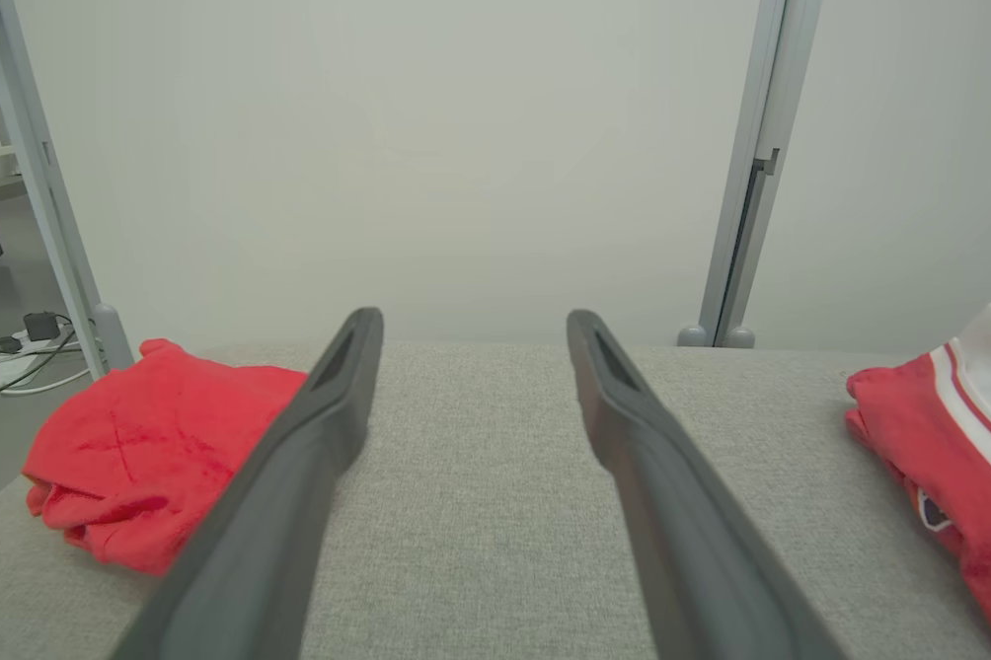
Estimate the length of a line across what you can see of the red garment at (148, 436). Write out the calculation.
Physical size: about 12.5 cm
Edge pixels: (71, 543), (205, 360)
Size in the image = sqrt((205 - 71)^2 + (543 - 360)^2) = 227 px
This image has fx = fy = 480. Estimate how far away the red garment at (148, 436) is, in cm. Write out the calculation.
Distance = focal length * physical size / size in the image = 480 * 12.5 / 227 = 26.4 cm
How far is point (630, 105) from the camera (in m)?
0.616
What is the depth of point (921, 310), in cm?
69.3
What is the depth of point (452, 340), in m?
0.770
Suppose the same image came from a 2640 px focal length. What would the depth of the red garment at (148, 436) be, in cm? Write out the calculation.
Distance = focal length * physical size / size in the image = 2640 * 12.5 / 227 = 145.4 cm
